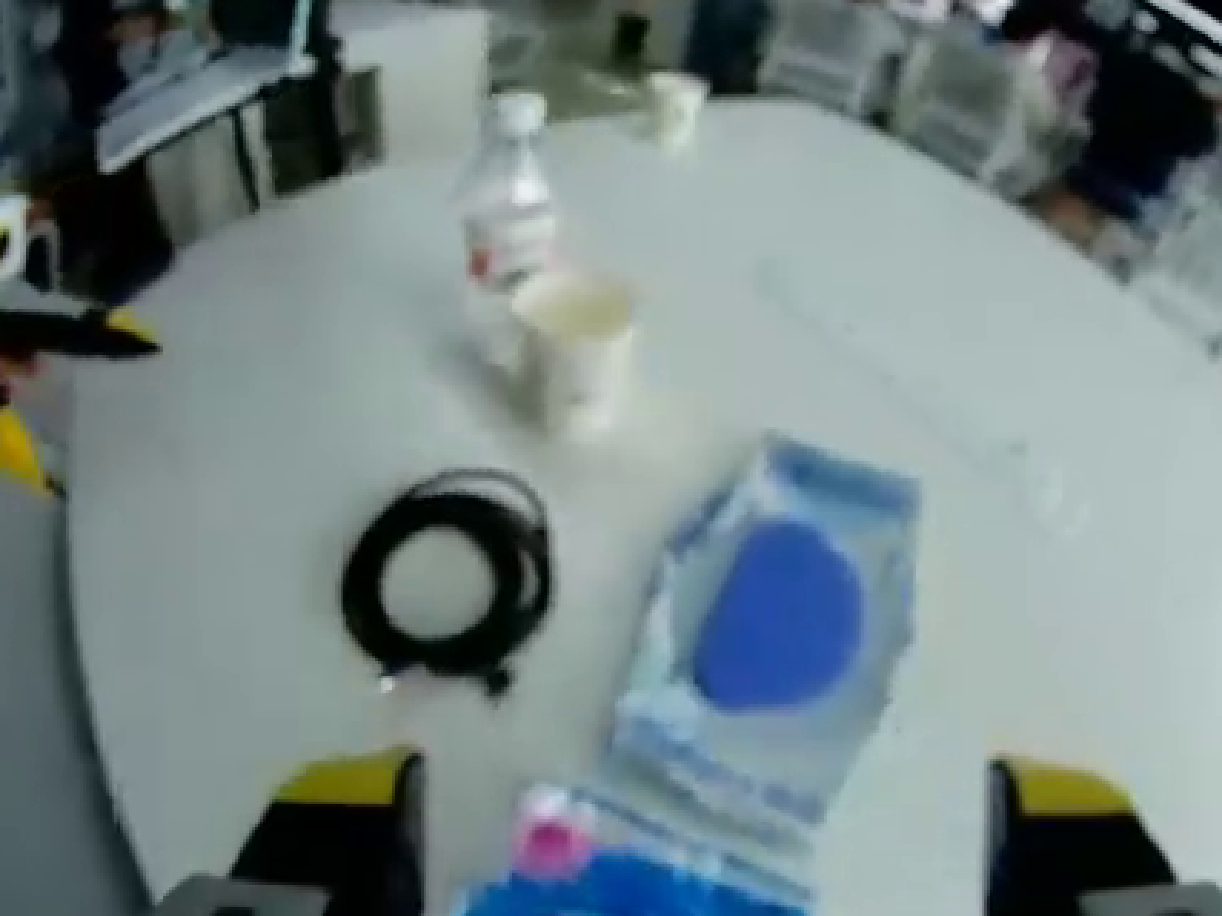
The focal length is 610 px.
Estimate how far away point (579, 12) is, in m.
3.692
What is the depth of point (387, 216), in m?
0.502
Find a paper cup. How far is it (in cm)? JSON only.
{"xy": [573, 313], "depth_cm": 31.4}
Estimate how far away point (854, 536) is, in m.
0.328
